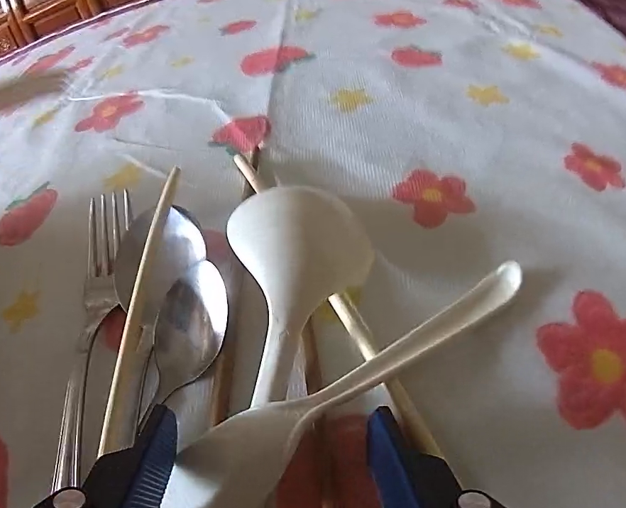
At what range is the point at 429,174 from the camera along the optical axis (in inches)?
7.69

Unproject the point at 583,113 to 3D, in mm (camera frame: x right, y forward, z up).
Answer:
(166, 221, 90)

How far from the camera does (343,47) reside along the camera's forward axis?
0.974 ft

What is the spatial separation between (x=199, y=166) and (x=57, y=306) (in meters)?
0.10

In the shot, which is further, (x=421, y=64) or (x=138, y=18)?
(x=138, y=18)

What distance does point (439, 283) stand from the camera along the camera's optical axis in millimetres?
157

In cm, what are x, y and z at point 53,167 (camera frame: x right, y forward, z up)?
(-17.4, 25.8, 6.5)

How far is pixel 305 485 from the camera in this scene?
0.12 meters

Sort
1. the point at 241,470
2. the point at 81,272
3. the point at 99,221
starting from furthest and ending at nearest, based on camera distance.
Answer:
the point at 99,221, the point at 81,272, the point at 241,470

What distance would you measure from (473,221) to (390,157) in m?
0.05

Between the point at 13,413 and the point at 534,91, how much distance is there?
1.077 feet

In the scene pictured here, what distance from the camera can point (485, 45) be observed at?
11.13 inches

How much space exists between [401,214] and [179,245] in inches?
3.57

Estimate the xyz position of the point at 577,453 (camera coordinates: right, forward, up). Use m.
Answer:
(0.086, 0.109, -0.059)

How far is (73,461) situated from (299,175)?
0.16m

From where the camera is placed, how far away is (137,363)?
14.4 cm

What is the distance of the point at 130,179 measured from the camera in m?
0.23

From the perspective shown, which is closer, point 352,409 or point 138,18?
point 352,409

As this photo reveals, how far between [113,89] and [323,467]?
1.090 ft

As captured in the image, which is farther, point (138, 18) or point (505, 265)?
point (138, 18)

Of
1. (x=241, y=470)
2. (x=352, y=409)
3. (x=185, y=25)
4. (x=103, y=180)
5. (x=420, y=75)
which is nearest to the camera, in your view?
(x=241, y=470)

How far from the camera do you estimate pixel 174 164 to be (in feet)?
0.75

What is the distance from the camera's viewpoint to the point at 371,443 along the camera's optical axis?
11.3cm
